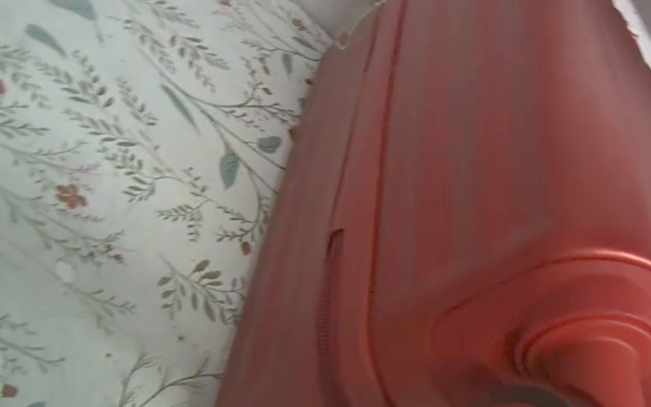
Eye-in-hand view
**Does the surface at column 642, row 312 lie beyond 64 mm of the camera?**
yes

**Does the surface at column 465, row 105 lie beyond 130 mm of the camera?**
yes

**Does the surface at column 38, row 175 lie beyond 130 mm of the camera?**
yes

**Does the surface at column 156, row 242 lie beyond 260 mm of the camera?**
yes

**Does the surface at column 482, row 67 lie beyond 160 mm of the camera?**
yes

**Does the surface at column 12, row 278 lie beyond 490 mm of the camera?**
no

